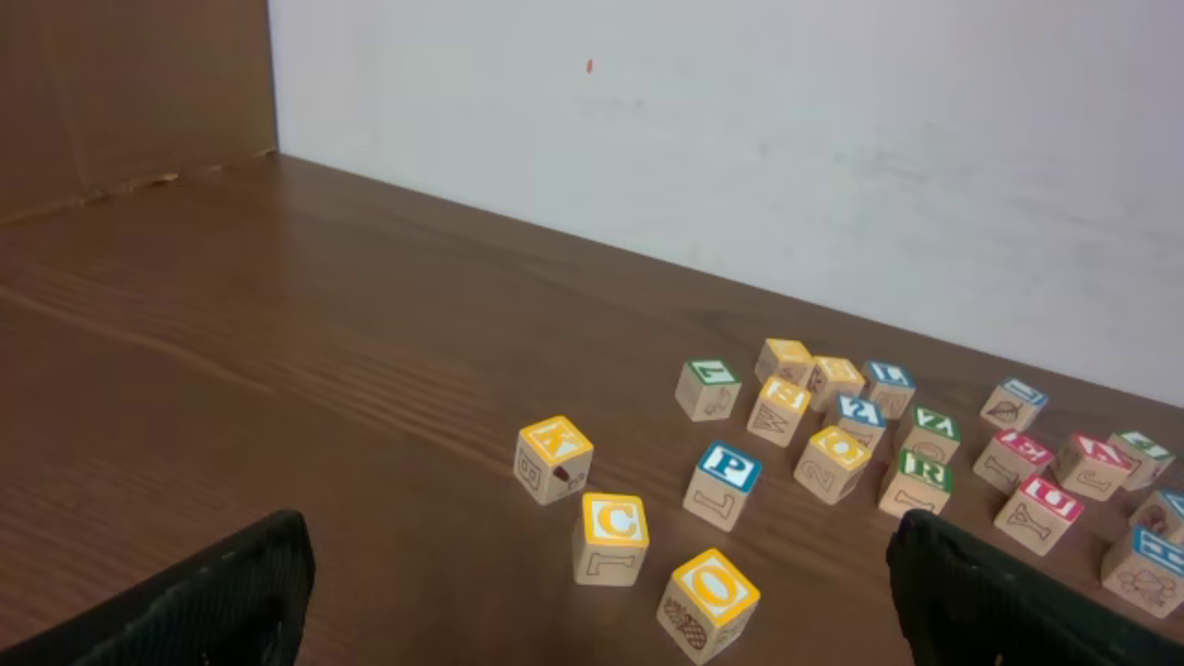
**What's the minimum gripper opening that fits around the block @ (611, 537), in cm?**
3.3 cm

